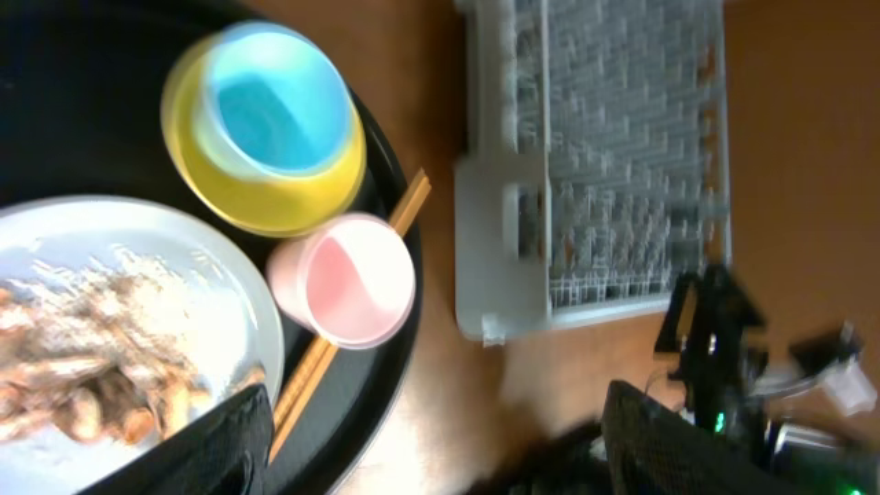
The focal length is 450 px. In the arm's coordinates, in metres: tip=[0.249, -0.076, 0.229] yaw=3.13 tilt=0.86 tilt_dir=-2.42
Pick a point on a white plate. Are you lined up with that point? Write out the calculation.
White plate: at (65, 231)
Going straight down, the gripper lands at: (186, 321)
Error right in the image ≈ -0.061 m
Error up in the image ≈ 0.050 m
Image right, in the arm's axes = (cos(yaw), sin(yaw)) = (cos(3.13), sin(3.13)) = (-1.000, 0.012)
Image up, in the arm's axes = (-sin(yaw), cos(yaw)) = (-0.012, -1.000)
Move = error right × image right + error up × image up = -0.061 × (-1.000, 0.012) + 0.050 × (-0.012, -1.000) = (0.060, -0.051) m
Target = tip + move = (0.249, -0.076) + (0.060, -0.051) = (0.309, -0.127) m
Length of the move = √(0.060² + (-0.051)²) = 0.079 m
Lined up (within 0.02 m)? 0.079 ≥ 0.02, so no
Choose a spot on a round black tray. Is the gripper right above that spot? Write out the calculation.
Round black tray: at (90, 52)
Going straight down, the gripper lands at: (186, 321)
Error right in the image ≈ -0.056 m
Error up in the image ≈ 0.152 m
Image right, in the arm's axes = (cos(yaw), sin(yaw)) = (cos(3.13), sin(3.13)) = (-1.000, 0.012)
Image up, in the arm's axes = (-sin(yaw), cos(yaw)) = (-0.012, -1.000)
Move = error right × image right + error up × image up = -0.056 × (-1.000, 0.012) + 0.152 × (-0.012, -1.000) = (0.054, -0.153) m
Target = tip + move = (0.249, -0.076) + (0.054, -0.153) = (0.303, -0.229) m
Length of the move = √(0.054² + (-0.153)²) = 0.162 m
Lined up (within 0.02 m)? 0.162 ≥ 0.02, so no
